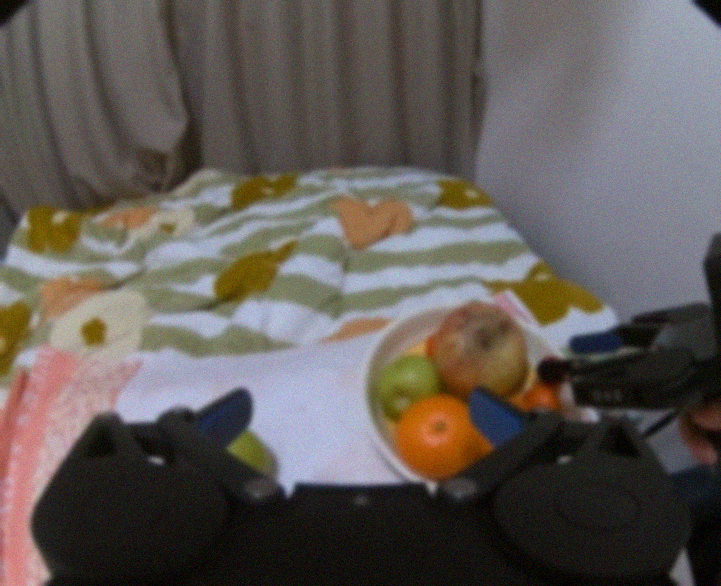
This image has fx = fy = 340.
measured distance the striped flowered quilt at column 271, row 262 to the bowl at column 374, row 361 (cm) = 49.3
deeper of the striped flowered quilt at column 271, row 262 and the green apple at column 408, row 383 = striped flowered quilt
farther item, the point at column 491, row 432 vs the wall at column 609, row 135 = wall at column 609, row 135
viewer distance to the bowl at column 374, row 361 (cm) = 28.8
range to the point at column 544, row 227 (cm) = 91.1
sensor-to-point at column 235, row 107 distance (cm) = 100.5
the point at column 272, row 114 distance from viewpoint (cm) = 107.8
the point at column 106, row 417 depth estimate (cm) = 8.0
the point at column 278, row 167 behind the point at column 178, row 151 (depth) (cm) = 27.1
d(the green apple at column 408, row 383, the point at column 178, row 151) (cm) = 118.2
